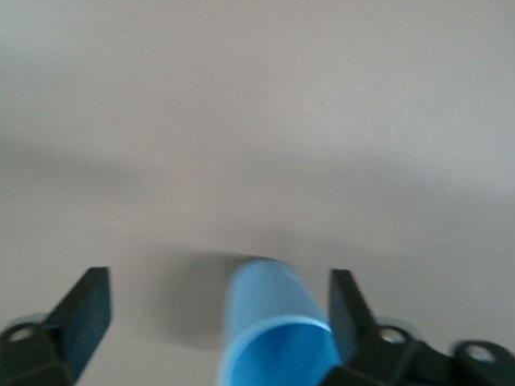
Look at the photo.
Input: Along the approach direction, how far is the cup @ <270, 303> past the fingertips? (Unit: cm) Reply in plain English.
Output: Ignoring sideways offset, the cup @ <270, 303> is ahead of the fingertips along the approach axis by 8.2 cm.
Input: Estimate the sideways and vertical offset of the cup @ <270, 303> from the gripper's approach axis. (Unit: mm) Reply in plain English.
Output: The alignment correction needed for the cup @ <270, 303> in the gripper frame is 25 mm to the right and 43 mm down.
